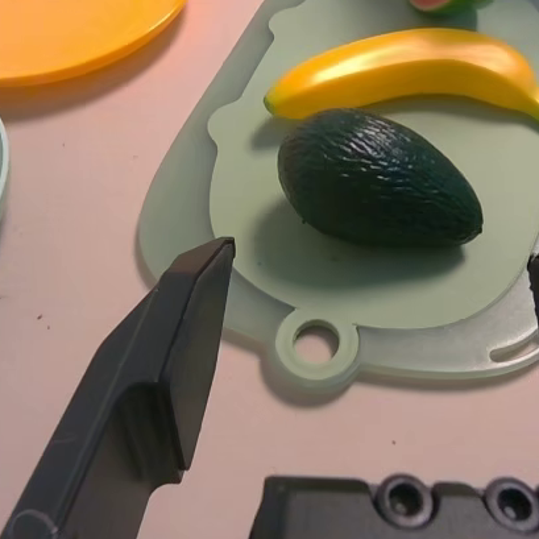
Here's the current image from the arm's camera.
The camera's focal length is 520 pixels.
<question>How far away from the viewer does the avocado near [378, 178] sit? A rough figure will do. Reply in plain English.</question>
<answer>The z-distance from the camera to the avocado near [378, 178] is 8 in.</answer>
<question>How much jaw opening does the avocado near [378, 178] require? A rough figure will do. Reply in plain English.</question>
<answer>The true width of the avocado near [378, 178] is 2 in.</answer>
